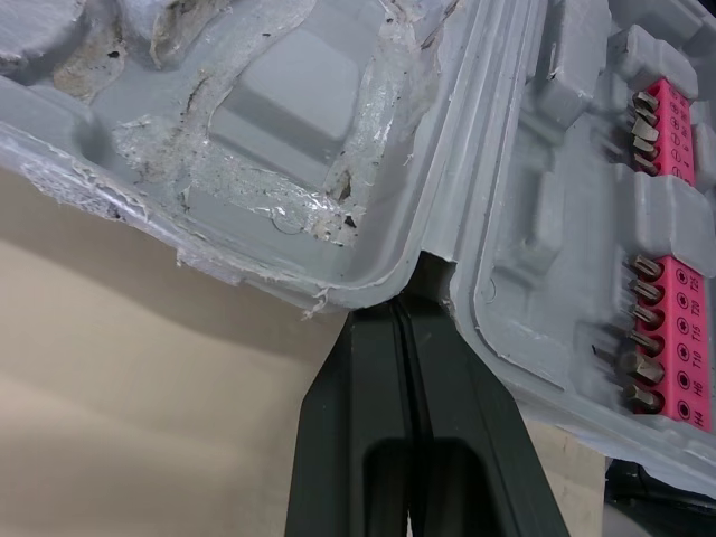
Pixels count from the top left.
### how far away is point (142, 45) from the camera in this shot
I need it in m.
Point (142, 45) sits about 0.094 metres away.

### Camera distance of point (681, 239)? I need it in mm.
Depth: 127 millimetres.

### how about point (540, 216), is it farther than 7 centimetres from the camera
yes

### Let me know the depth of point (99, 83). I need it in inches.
That's 3.5 inches.

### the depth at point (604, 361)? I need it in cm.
Looks like 11.7 centimetres.

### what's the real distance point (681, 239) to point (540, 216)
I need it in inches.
My estimate is 1.9 inches.

